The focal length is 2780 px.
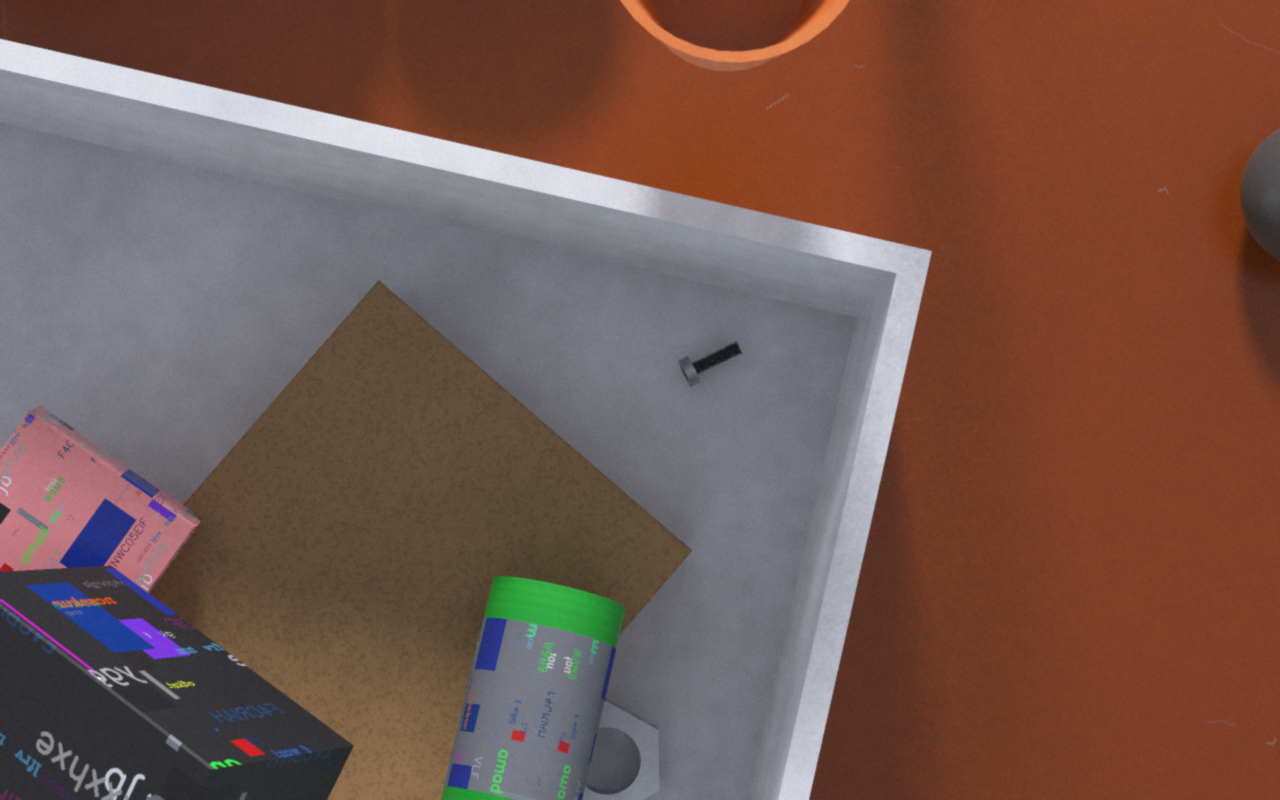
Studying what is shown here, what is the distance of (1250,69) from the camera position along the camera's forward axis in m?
1.073

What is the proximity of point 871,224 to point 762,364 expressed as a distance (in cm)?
6.9

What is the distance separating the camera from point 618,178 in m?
1.071

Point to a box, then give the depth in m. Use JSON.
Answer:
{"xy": [396, 540], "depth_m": 1.016}

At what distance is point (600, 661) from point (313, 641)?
0.113 metres

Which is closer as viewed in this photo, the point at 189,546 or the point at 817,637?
the point at 817,637

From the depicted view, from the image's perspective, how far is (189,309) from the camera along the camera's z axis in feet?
3.494

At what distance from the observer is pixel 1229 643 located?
1.060 meters

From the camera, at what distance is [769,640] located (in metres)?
1.058

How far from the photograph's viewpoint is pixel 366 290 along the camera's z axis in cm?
106.5

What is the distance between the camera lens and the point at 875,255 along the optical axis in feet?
2.947

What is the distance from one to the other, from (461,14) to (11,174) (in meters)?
0.184

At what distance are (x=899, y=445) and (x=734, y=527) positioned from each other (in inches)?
2.79

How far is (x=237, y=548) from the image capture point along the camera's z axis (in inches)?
39.98

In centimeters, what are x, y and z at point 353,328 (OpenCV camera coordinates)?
(-10.5, -2.6, 102.0)

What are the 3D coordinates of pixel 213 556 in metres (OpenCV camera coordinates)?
(-0.156, 0.057, 1.015)

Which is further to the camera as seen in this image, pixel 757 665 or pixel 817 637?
pixel 757 665
